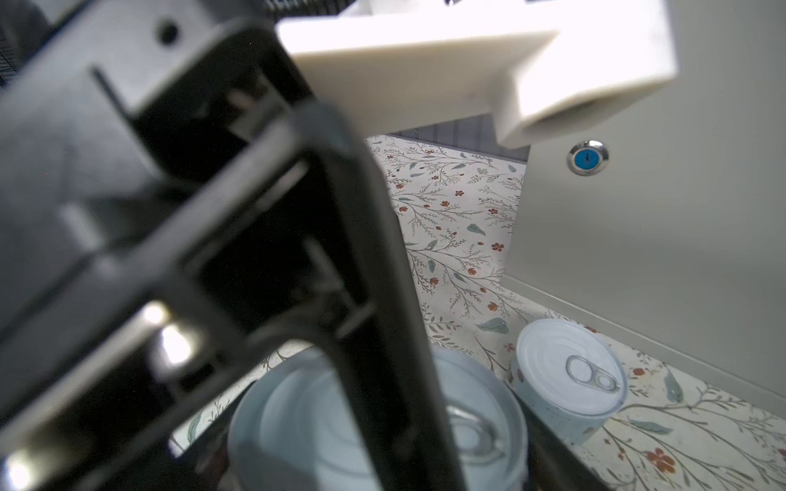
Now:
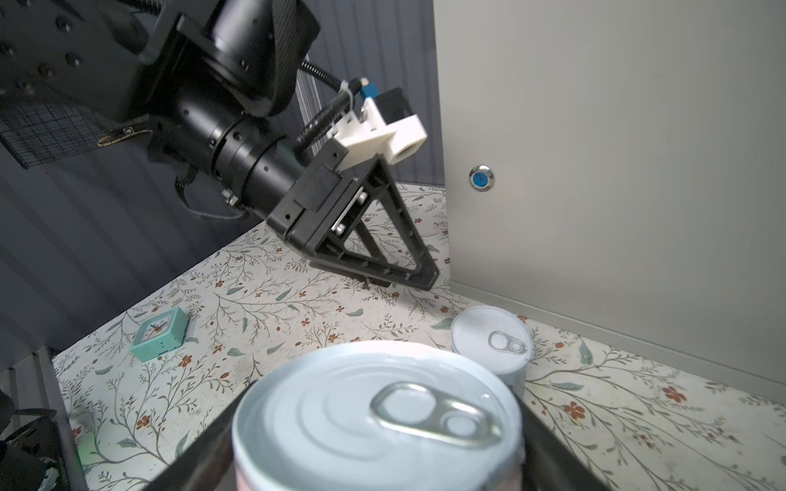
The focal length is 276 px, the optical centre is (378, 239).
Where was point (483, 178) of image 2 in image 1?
[592, 158]
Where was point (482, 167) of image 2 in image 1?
[593, 143]
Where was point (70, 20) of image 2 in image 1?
out of view
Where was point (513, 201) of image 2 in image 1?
[626, 195]
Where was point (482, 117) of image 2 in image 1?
hidden
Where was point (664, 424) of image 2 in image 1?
out of view
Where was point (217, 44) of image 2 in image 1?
out of view
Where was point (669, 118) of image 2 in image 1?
out of view
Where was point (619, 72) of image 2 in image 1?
out of view
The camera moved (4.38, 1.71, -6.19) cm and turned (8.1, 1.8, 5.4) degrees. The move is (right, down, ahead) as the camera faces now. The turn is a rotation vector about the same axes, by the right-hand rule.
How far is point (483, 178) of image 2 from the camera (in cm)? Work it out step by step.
Match in image 1: (592, 158)
Lens distortion: small
Without the rotation = (592, 158) rotated by (-8.1, -1.8, -5.4) degrees = (565, 182)
Shift in x = 565 - 483 = 82 px
Pixels from centre = 565 - 378 = 187 px
Depth = (focal length * move right - pixels from centre * move ahead) / shift = (276 * 4.38 - 187 * (-6.19)) / 82 = (1208.88 - (-1157.53)) / 82 = 2366.41 / 82 = 28.9 cm
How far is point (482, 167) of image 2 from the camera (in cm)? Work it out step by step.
Match in image 1: (593, 143)
Lens distortion: small
Without the rotation = (593, 143) rotated by (-8.1, -1.8, -5.4) degrees = (563, 169)
Shift in x = 563 - 482 = 81 px
Pixels from centre = 563 - 378 = 185 px
Depth = (focal length * move right - pixels from centre * move ahead) / shift = (276 * 4.38 - 185 * (-6.19)) / 81 = (1208.88 - (-1145.15)) / 81 = 2354.03 / 81 = 29.1 cm
